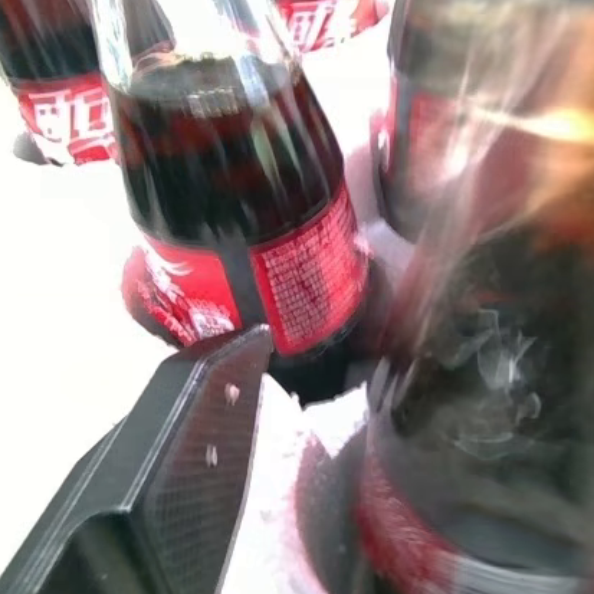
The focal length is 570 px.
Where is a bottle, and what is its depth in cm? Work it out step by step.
Location: (215, 259)
Edges: (127, 193), (343, 168)
Size in the image = sqrt((343 - 127)**2 + (193 - 168)**2) = 217 px
True size ~ 5.3 cm
Distance = focal length * true size / size in the image = 570 * 5.3 / 217 = 13.9 cm
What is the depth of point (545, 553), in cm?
9.3
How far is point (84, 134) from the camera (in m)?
0.189
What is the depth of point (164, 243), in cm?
13.9
